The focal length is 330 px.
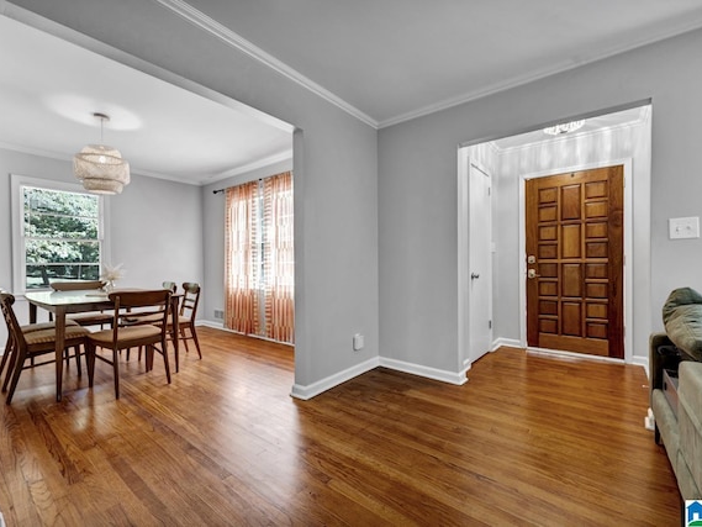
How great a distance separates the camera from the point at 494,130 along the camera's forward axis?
2.72m

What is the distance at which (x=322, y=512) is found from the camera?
4.81 ft

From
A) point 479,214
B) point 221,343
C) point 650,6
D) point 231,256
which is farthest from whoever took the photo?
point 231,256

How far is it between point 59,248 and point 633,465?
6226 millimetres

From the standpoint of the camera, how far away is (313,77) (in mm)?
2633

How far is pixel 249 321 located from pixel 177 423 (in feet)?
9.34

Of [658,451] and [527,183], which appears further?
[527,183]

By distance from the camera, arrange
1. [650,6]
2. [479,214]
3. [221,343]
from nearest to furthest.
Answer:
[650,6]
[479,214]
[221,343]

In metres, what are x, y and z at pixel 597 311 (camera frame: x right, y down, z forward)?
(2.74, 0.53, 3.60)

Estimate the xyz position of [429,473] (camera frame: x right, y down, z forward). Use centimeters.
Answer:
(41, 109, 172)

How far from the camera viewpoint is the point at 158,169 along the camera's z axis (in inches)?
208

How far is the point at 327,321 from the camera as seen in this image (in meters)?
2.91

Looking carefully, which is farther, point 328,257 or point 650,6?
point 328,257

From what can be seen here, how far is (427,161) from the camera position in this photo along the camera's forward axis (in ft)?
10.3

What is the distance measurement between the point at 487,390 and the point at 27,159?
19.6ft

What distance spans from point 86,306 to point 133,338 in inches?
17.8

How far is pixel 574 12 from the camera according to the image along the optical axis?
190cm

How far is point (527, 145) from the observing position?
3962 mm

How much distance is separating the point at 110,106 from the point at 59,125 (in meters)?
0.92

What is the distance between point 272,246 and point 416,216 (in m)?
2.43

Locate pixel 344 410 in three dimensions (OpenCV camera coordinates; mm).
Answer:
(-42, 1094, 2477)

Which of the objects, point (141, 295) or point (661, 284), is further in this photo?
point (141, 295)

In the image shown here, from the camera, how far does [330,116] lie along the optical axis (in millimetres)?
2938
